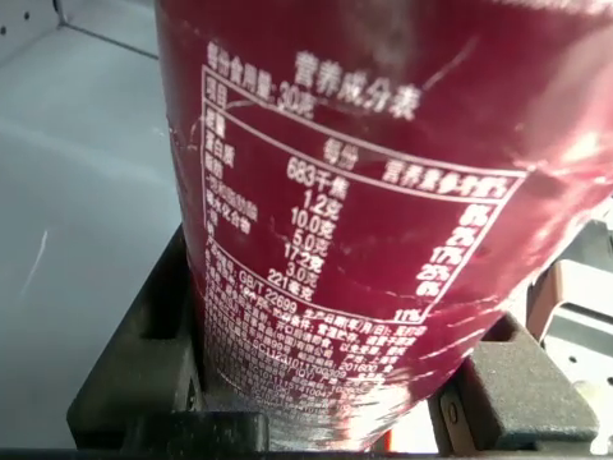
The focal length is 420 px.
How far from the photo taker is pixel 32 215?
0.644 ft

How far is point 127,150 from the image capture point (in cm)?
24.4

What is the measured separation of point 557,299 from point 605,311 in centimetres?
3.8

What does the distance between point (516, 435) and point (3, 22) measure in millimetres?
330

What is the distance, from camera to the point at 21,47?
0.858 ft

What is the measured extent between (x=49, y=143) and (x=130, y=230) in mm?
76

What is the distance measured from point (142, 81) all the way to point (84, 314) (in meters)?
0.18

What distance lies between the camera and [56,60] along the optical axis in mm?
267

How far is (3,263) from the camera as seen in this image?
17.6 centimetres

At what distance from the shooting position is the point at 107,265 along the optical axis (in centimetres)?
19.4

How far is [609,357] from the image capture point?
1.204 feet

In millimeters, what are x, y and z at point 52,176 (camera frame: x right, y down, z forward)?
(-137, -29, 214)

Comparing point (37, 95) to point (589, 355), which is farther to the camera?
point (589, 355)

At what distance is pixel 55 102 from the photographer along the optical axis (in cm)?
24.5

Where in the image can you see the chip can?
(349, 192)

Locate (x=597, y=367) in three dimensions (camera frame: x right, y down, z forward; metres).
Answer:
(0.237, 0.113, 0.358)

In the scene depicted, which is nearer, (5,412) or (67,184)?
(5,412)

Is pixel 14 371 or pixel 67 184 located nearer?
pixel 14 371
